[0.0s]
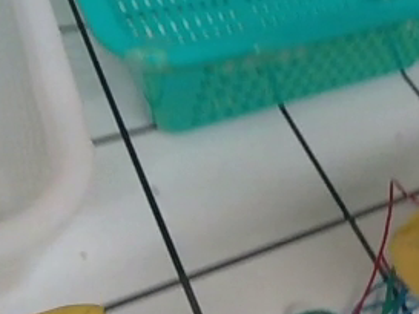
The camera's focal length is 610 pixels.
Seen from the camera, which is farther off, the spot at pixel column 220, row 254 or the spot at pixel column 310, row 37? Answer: The spot at pixel column 220, row 254, it's more distant.
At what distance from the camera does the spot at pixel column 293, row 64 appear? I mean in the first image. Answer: I'd say 13.2 inches.
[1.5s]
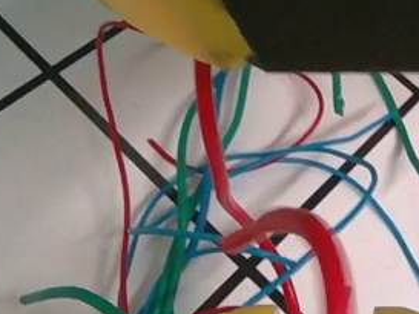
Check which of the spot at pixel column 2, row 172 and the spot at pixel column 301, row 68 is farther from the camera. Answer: The spot at pixel column 2, row 172 is more distant.
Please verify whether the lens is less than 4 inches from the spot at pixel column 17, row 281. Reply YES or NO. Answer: NO
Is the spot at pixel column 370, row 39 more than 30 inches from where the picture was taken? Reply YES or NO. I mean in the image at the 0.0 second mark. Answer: NO
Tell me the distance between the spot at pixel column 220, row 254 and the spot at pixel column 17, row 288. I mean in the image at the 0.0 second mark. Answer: Best guess: 3.9 inches.
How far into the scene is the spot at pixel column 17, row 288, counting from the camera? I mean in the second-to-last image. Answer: Close to 12.4 inches.
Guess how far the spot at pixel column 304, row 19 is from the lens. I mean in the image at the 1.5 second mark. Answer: Roughly 2.5 inches from the viewpoint.
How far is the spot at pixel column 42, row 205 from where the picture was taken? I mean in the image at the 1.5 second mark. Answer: Estimated at 8.2 inches.
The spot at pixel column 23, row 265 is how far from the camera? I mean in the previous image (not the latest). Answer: About 12.4 inches.
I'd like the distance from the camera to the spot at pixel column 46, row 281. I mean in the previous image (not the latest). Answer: About 12.5 inches from the camera.
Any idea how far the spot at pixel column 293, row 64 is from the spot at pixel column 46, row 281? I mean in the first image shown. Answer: That's roughly 6.6 inches.
